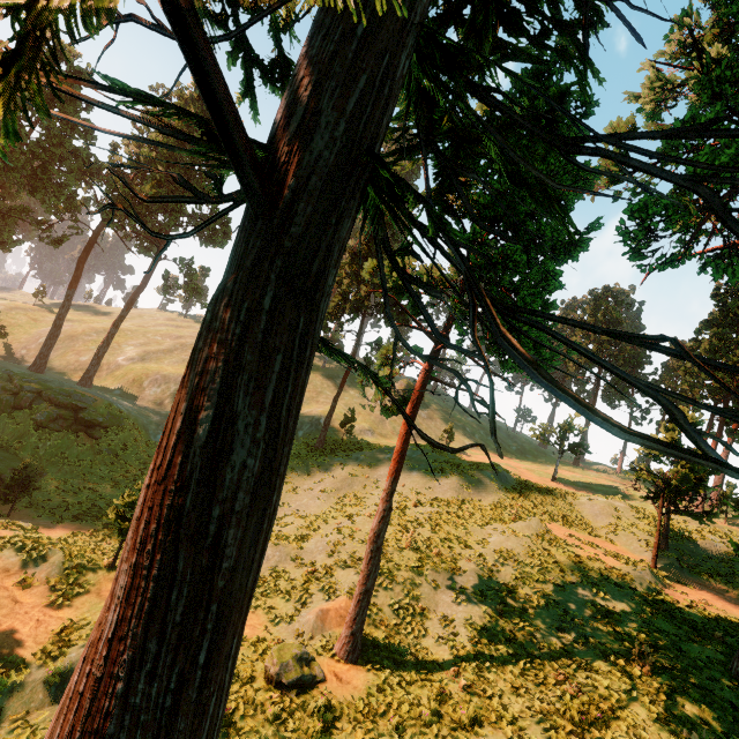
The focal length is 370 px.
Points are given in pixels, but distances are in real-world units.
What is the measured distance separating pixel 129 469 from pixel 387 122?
34106 millimetres

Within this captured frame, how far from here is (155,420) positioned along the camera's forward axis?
36.5m

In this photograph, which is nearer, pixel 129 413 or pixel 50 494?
pixel 50 494

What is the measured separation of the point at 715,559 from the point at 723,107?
25.1 meters

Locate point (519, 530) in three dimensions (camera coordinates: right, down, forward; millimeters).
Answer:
(8290, 8930, 20484)

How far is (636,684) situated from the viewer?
36.4ft

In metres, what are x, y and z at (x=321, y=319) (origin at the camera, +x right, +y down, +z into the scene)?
(-0.56, -0.58, 4.29)

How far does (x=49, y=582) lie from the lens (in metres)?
12.2

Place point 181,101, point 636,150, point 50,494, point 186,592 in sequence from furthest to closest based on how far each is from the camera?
point 181,101
point 50,494
point 636,150
point 186,592

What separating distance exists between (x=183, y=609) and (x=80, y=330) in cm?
5889

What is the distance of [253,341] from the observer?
367 cm

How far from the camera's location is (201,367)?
12.0 ft

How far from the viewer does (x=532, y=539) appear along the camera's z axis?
65.2 ft

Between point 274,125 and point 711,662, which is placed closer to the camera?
point 274,125

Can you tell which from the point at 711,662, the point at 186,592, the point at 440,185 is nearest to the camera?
the point at 186,592

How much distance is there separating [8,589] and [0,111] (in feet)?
49.1

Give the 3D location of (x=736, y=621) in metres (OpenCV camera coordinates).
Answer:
(15.07, 10.37, 15.19)

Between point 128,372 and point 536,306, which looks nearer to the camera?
point 536,306

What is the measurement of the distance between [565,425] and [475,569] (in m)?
27.5

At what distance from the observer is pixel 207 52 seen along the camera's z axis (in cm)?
310

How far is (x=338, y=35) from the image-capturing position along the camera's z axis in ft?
13.7

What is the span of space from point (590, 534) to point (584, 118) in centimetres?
2357

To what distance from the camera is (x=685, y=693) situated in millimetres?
10648
